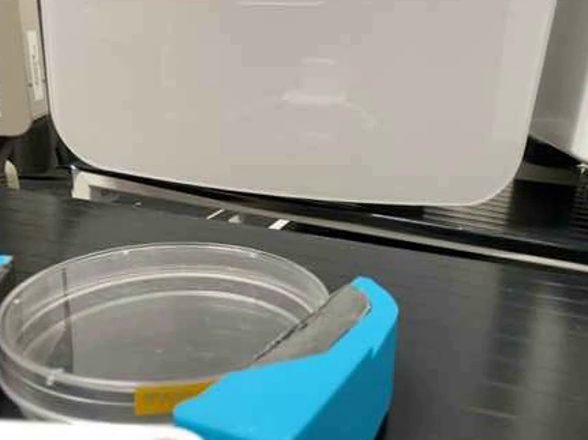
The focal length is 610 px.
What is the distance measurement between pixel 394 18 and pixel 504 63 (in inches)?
2.50

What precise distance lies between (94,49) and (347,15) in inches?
6.17

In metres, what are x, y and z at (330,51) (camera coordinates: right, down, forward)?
(0.021, -0.094, 0.347)

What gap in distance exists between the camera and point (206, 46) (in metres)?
0.368

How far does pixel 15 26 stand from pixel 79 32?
41.3 centimetres

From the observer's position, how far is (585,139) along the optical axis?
0.335m

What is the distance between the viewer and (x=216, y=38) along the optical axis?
0.364 meters

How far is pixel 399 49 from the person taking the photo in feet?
1.104

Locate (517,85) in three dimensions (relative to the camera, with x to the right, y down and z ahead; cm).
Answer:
(12.1, -7.4, 32.8)

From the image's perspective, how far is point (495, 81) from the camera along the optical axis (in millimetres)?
330

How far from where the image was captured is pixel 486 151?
34.3 centimetres

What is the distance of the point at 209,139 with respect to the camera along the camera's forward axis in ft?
1.268

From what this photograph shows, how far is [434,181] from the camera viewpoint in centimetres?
35.6

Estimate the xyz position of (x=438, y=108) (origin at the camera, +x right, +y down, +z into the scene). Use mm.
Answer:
(81, -63, 341)

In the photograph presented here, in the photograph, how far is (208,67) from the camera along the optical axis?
1.219 ft
